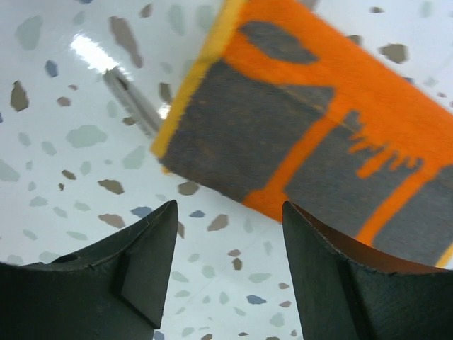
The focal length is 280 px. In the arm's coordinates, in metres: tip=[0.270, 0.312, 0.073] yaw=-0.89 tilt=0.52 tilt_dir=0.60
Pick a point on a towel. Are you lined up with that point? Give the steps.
Towel: pixel (287, 113)
Spot straight below the gripper: (227, 175)
Gap right in the image ≈ 0.038 m
Gap up in the image ≈ 0.042 m
Image right, in the arm's axes = (cos(yaw), sin(yaw)) = (cos(-0.89), sin(-0.89)) = (0.629, -0.777)
Image up, in the arm's axes = (-sin(yaw), cos(yaw)) = (0.777, 0.629)
Move = gap right × image right + gap up × image up = 0.038 × (0.629, -0.777) + 0.042 × (0.777, 0.629) = (0.057, -0.003) m
New position = tip + move = (0.270, 0.312) + (0.057, -0.003) = (0.327, 0.309) m
Length of the move = √(0.057² + (-0.003)²) = 0.057 m
Lined up (within 0.02 m)? 0.057 ≥ 0.02, so no
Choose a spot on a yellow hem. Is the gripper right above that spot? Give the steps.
Yellow hem: pixel (224, 27)
Spot straight below the gripper: (227, 175)
Gap right in the image ≈ -0.001 m
Gap up in the image ≈ 0.092 m
Image right, in the arm's axes = (cos(yaw), sin(yaw)) = (cos(-0.89), sin(-0.89)) = (0.629, -0.777)
Image up, in the arm's axes = (-sin(yaw), cos(yaw)) = (0.777, 0.629)
Move = gap right × image right + gap up × image up = -0.001 × (0.629, -0.777) + 0.092 × (0.777, 0.629) = (0.071, 0.059) m
New position = tip + move = (0.270, 0.312) + (0.071, 0.059) = (0.341, 0.371) m
Length of the move = √(0.071² + 0.059²) = 0.092 m
Lined up (within 0.02 m)? 0.092 ≥ 0.02, so no
